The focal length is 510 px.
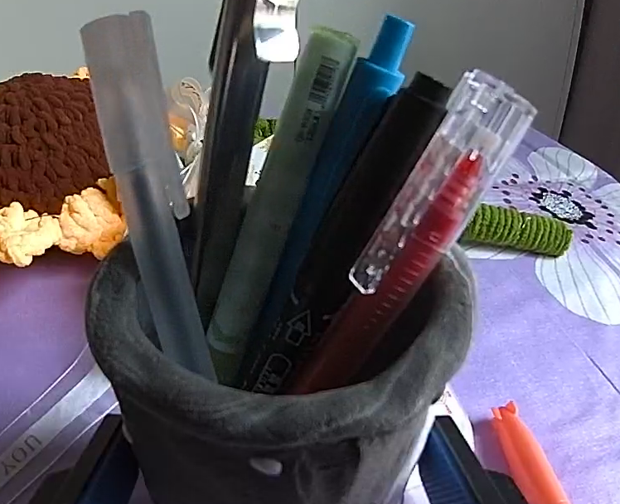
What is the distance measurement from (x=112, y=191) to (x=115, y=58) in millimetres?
195

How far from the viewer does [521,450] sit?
15.9cm

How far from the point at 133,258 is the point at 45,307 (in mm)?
163

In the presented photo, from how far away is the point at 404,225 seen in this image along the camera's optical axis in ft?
0.285

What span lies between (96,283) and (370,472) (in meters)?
0.058

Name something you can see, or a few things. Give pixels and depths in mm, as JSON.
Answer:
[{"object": "shiny metal ruler", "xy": [244, 109], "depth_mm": 92}, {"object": "crocheted sunflower", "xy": [8, 167], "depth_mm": 226}, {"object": "orange pen", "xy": [530, 466], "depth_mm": 153}, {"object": "dark grey felt pen cup", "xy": [282, 457], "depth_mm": 66}]

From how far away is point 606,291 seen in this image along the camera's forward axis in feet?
0.846

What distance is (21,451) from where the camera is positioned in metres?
0.153

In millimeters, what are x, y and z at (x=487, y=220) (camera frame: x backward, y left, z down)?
(-275, -100, -19)

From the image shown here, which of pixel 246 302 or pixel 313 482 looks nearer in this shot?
pixel 313 482

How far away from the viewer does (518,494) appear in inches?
3.17

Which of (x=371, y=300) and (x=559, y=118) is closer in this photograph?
(x=371, y=300)

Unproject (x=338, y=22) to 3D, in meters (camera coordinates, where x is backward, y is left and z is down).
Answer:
(-0.628, -0.040, -0.305)

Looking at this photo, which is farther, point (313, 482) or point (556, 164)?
point (556, 164)

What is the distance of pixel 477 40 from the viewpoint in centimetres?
71.2

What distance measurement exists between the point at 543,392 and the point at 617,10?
2.784 ft

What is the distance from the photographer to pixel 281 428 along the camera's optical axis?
0.064 m

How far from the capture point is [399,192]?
86 millimetres
